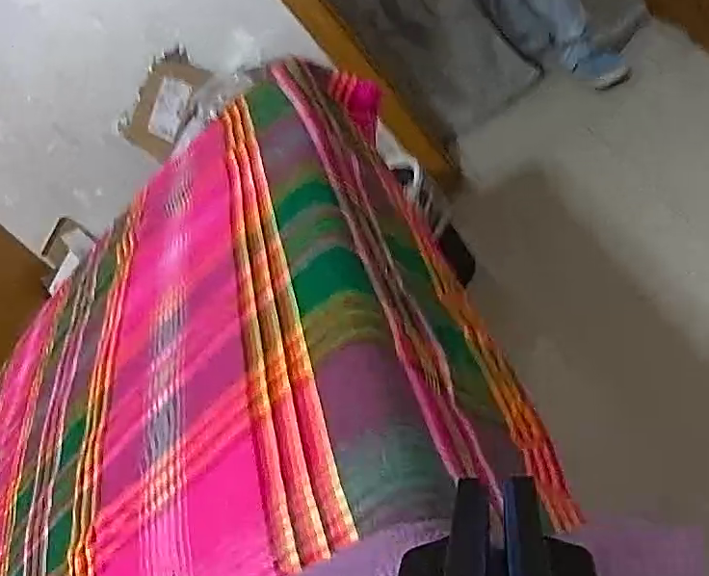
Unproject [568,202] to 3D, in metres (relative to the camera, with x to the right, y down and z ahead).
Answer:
(0.458, -0.191, 1.215)

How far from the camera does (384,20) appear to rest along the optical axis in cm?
150.5

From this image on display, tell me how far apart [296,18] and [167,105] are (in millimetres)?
346

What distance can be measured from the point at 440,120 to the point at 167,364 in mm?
1537

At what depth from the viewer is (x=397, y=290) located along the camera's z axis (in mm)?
246

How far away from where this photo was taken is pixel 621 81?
4.521 ft

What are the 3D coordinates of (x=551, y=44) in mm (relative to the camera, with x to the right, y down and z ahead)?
(526, -708, 1523)

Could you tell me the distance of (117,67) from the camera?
1273 millimetres

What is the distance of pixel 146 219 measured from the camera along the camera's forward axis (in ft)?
1.716

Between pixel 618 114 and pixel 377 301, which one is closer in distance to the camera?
pixel 377 301

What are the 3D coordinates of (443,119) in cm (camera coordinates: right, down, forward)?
(24.6, -49.7, 168.2)

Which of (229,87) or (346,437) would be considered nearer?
(346,437)

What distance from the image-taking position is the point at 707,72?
1.184m

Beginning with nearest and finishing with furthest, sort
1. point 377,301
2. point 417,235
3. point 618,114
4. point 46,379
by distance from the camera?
point 377,301
point 417,235
point 46,379
point 618,114

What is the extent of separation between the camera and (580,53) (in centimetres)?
141.3

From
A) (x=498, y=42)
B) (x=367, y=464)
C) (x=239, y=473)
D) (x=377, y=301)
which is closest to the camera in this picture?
(x=367, y=464)

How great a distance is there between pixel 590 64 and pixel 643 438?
3.454 feet

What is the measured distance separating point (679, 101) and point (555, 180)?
363 millimetres

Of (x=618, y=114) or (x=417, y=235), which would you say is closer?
(x=417, y=235)

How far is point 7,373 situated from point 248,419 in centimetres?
62.2

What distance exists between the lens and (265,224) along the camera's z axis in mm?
302

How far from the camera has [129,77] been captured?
4.238ft

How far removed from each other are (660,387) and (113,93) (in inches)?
52.57
